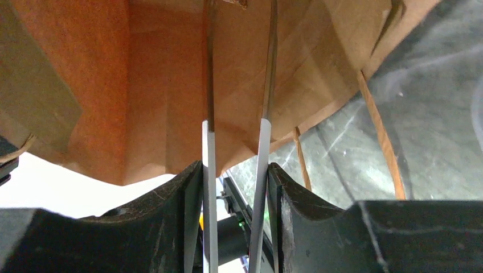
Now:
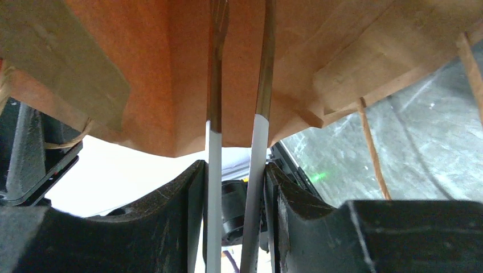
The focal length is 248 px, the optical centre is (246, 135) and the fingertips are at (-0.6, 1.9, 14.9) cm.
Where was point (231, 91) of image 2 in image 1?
[185, 120]
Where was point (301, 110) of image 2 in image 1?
[248, 140]
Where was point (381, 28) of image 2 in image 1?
[308, 67]
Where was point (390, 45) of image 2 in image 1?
[315, 81]
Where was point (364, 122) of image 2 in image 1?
[297, 150]
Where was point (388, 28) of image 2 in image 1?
[313, 67]
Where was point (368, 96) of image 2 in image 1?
[301, 125]
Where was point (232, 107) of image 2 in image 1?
[184, 136]
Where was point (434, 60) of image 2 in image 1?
[345, 93]
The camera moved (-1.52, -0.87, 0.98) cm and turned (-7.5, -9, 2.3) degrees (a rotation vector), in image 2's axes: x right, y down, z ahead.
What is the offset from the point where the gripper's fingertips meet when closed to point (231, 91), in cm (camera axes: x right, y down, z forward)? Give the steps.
In image 1: (185, 120)
Lens distortion: small
With the camera's turn undone = (185, 120) rotated by (7.5, 9, -2.3) degrees = (223, 89)
Disparity in x = 223 - 231 = -8 px, too small to triangulate
Depth by eye ≈ 26.2 cm
Right of the camera = (x - centre x) × depth / focal length = (231 - 246) × 26.2 / 248 = -1.6 cm
Down from the camera = (y - centre y) × depth / focal length = (91 - 135) × 26.2 / 248 = -4.6 cm
Offset = (right, down, depth) - fingertips = (-1.6, -4.6, 26.2) - (-0.6, 1.9, 14.9) = (-1.0, -6.5, 11.3) cm
Between the fingers? no
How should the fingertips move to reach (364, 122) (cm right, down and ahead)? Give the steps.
In image 1: (297, 150)
Lens distortion: small
With the camera's turn undone = (297, 150) rotated by (7.5, 9, -2.3) degrees = (339, 114)
Disparity in x = 339 - 364 = -25 px
Pixels from centre = 339 - 246 = 93 px
Depth = (focal length × move right - pixels from centre × move ahead) / disparity = (248 × (-1.52) - 93 × 0.98) / (-25) = (-376.96 - 91.14) / (-25) = -468.1 / (-25) = 18.7 cm
Right of the camera = (x - centre x) × depth / focal length = (364 - 246) × 18.7 / 248 = 8.9 cm
Down from the camera = (y - centre y) × depth / focal length = (122 - 135) × 18.7 / 248 = -1.0 cm
Offset = (right, down, depth) - fingertips = (8.9, -1.0, 18.7) - (-0.6, 1.9, 14.9) = (9.5, -2.9, 3.8) cm
Between the fingers? no
